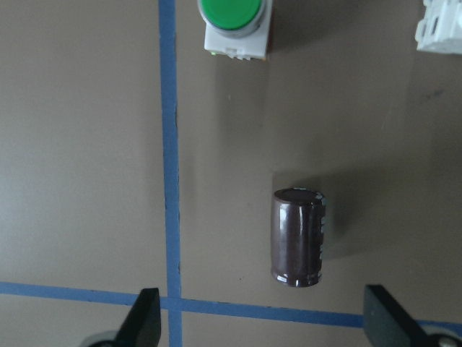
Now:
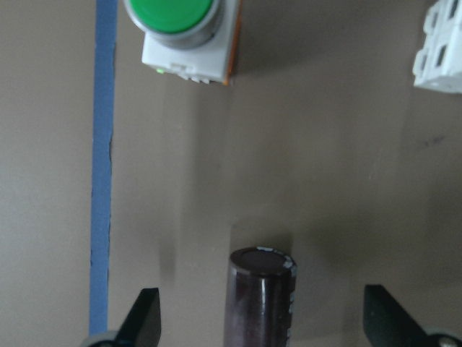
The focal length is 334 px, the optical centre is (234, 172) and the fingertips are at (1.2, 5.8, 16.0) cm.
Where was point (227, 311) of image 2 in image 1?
[273, 233]
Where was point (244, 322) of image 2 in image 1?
[287, 240]
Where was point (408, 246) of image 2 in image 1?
[415, 180]
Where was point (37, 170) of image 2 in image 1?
[120, 138]
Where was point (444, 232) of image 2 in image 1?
[444, 168]
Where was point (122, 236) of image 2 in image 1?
[188, 185]
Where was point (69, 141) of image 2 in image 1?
[144, 113]
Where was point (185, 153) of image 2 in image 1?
[233, 117]
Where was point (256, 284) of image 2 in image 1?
[295, 211]
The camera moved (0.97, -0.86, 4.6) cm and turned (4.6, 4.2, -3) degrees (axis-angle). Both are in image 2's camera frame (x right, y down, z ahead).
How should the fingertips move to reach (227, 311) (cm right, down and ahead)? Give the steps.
Same point in image 1: (273, 233)
Lens distortion: small
With the camera's turn undone = (273, 233) rotated by (-4.6, -4.2, 3) degrees = (245, 262)
Shift in y = 262 − 311 = -49 px
Pixels from centre = 262 − 172 = 90 px
Depth = (focal length × move down − pixels from centre × move ahead) ÷ shift = (334 × (-0.86) − 90 × 4.6) ÷ (-49) = (-287.24 − 414) ÷ (-49) = -701.24 ÷ (-49) = 14.3 cm
Right of the camera = (x − centre x) × depth ÷ focal length = (227 − 234) × 14.3 ÷ 334 = -0.3 cm
Down from the camera = (y − centre y) × depth ÷ focal length = (311 − 172) × 14.3 ÷ 334 = 6.0 cm
Offset = (right, down, depth) − fingertips = (-0.3, 6.0, 14.3) − (1.2, 5.8, 16.0) = (-1.5, 0.2, -1.7) cm
Between the fingers? yes
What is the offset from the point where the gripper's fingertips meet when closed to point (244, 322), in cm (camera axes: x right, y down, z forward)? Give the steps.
Same point in image 1: (287, 240)
Lens distortion: small
With the camera's turn undone = (287, 240) rotated by (-4.6, -4.2, 3) degrees = (259, 270)
Shift in y = 270 − 322 = -52 px
Pixels from centre = 270 − 172 = 98 px
Depth = (focal length × move down − pixels from centre × move ahead) ÷ shift = (334 × (-0.86) − 98 × 4.6) ÷ (-52) = (-287.24 − 450.8) ÷ (-52) = -738.04 ÷ (-52) = 14.2 cm
Right of the camera = (x − centre x) × depth ÷ focal length = (244 − 234) × 14.2 ÷ 334 = 0.4 cm
Down from the camera = (y − centre y) × depth ÷ focal length = (322 − 172) × 14.2 ÷ 334 = 6.4 cm
Offset = (right, down, depth) − fingertips = (0.4, 6.4, 14.2) − (1.2, 5.8, 16.0) = (-0.8, 0.6, -1.8) cm
Between the fingers? yes
